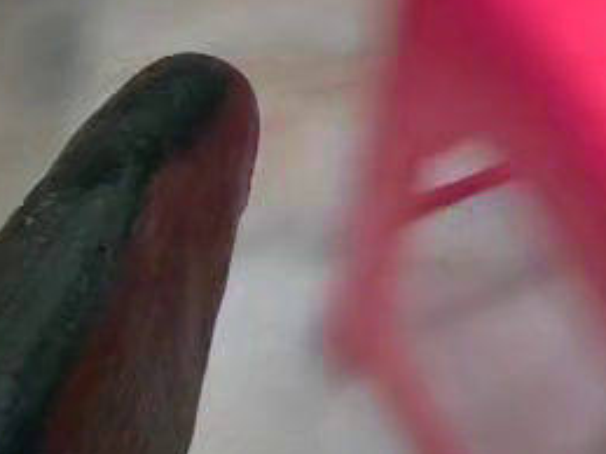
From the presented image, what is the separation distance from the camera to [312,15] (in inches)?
31.83

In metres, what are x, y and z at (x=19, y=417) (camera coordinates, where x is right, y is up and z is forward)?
(-0.016, -0.011, 0.061)

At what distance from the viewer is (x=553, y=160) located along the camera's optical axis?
9.67 inches

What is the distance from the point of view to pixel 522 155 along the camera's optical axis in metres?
0.26

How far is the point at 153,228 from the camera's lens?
7.6 cm

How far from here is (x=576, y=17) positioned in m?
0.24

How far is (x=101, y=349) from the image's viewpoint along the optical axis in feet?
0.22

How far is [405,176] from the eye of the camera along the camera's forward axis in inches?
15.21

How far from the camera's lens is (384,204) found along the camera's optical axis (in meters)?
0.43

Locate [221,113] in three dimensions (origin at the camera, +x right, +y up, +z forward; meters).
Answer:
(-0.008, 0.011, 0.094)

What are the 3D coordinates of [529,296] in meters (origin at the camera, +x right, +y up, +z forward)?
(0.163, -0.051, 0.684)

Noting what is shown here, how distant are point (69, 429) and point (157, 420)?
16 mm

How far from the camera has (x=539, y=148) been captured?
9.86 inches
